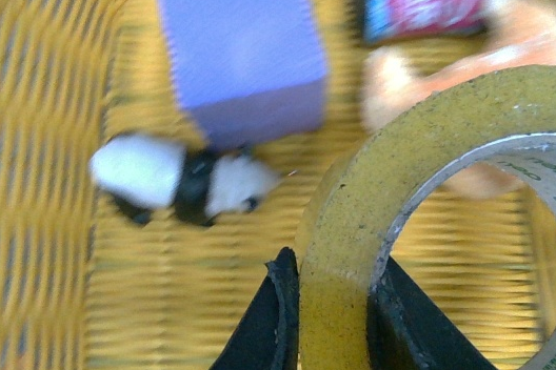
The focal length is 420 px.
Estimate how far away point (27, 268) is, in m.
0.17
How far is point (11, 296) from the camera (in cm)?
16.1
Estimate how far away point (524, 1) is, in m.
0.18
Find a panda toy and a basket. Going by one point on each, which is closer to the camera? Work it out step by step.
Panda toy: at (149, 173), depth ≈ 16.7 cm
Basket: at (95, 317), depth ≈ 19.1 cm
Comparison: 16.7 < 19.1
Answer: panda toy
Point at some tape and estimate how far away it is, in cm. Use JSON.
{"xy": [549, 124], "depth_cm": 8.8}
